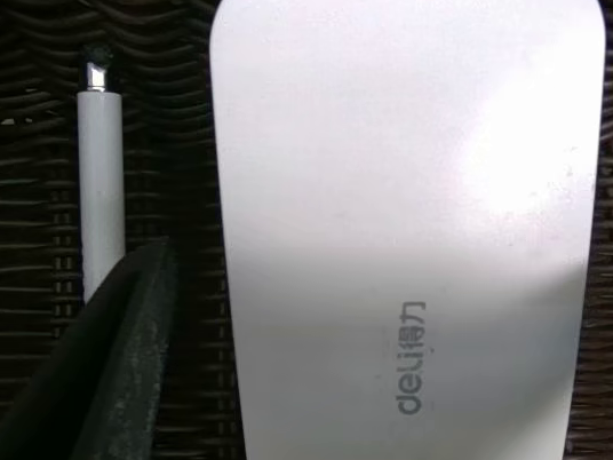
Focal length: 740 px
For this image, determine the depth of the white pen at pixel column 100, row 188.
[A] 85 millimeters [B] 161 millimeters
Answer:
B
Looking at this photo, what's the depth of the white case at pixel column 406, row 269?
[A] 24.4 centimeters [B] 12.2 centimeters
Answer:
B
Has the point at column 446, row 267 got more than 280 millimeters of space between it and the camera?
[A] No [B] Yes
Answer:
A
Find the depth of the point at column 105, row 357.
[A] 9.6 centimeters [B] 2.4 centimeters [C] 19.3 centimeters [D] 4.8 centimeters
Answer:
A
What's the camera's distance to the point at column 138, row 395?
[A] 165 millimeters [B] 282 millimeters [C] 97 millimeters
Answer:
C
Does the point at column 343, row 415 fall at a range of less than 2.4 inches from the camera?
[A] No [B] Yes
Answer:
A
